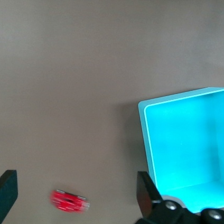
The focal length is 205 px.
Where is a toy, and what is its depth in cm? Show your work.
Position in the image: (69, 201)
Opposite edges: (49, 197), (88, 208)
Size in pixels = √((88 − 49)² + (208 − 197)²) = 41 px
Physical size ≈ 12.8 cm
Distance = focal length × physical size / size in pixels = 205 × 12.8 / 41 = 64.0 cm
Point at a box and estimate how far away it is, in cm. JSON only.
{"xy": [189, 96], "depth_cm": 50.3}
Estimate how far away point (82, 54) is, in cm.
56.2
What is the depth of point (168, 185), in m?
0.64
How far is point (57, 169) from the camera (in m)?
0.62
